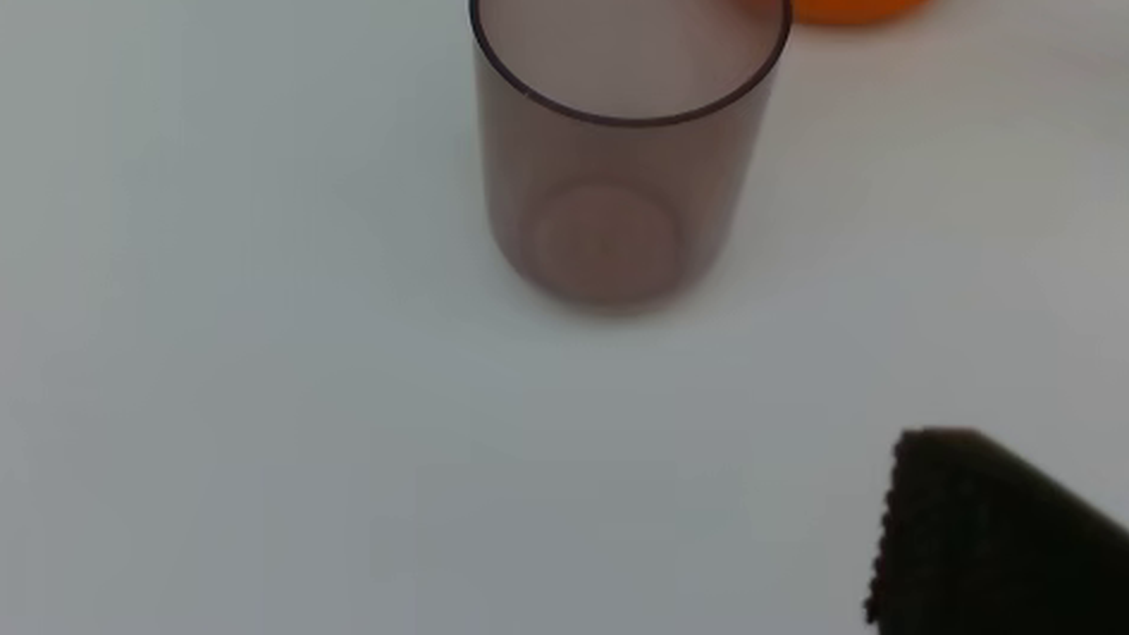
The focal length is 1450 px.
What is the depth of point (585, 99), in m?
0.40
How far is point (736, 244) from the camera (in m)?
0.40
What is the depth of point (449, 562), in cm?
35.9
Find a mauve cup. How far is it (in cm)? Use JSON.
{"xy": [633, 13], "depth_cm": 37.7}
